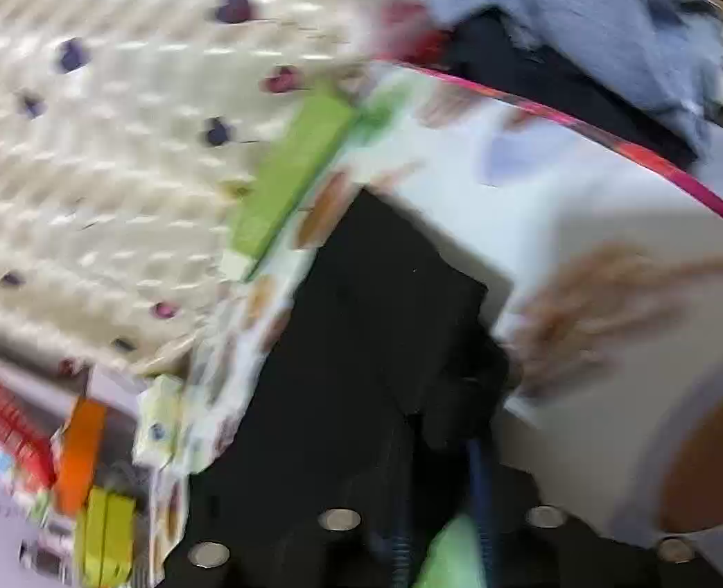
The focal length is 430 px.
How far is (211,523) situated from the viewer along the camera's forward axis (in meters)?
0.290

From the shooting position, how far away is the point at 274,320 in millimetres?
369

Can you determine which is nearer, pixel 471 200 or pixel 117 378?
pixel 471 200

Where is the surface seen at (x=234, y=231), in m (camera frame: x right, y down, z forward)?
(-0.149, -0.073, 0.480)

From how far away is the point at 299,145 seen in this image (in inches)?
16.46

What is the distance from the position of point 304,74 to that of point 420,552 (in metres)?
0.577

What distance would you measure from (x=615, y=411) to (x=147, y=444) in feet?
2.165

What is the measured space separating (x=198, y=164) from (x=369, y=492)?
1.980ft

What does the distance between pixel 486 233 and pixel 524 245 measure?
0.024 meters

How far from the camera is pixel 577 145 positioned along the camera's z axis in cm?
14.3

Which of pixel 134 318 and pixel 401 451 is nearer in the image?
pixel 401 451

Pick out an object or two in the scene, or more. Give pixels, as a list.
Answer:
- black pants [368,342]

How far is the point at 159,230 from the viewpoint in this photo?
0.611 m

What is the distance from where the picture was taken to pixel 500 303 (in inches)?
5.80

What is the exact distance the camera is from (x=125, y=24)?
0.436 meters

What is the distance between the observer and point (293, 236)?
1.392 ft

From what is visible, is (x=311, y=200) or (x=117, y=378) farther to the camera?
(x=117, y=378)

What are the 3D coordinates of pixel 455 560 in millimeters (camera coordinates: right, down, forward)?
(28, 87, 117)
